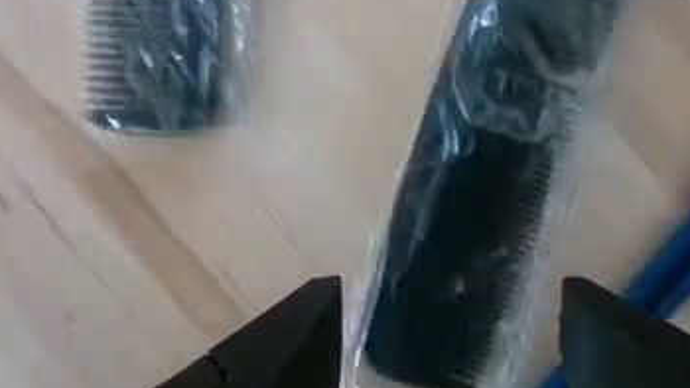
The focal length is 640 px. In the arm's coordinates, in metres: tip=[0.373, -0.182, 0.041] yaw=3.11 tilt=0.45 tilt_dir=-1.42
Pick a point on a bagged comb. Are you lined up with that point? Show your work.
Bagged comb: at (456, 290)
Going straight down, the gripper lands at: (456, 310)
Error right in the picture ≈ 0.000 m
Error up in the picture ≈ 0.004 m
Picture right, in the arm's axes = (cos(yaw), sin(yaw)) = (cos(3.11), sin(3.11)) = (-1.000, 0.032)
Picture up, in the arm's axes = (-sin(yaw), cos(yaw)) = (-0.032, -1.000)
Move = error right * picture right + error up * picture up = 0.000 * (-1.000, 0.032) + 0.004 * (-0.032, -1.000) = (0.000, -0.004) m
New position = tip + move = (0.373, -0.182) + (0.000, -0.004) = (0.373, -0.186) m
Distance to move = sqrt(0.000^2 + (-0.004)^2) = 0.004 m
Lined up (within 0.02 m)? 0.004 < 0.02, so yes
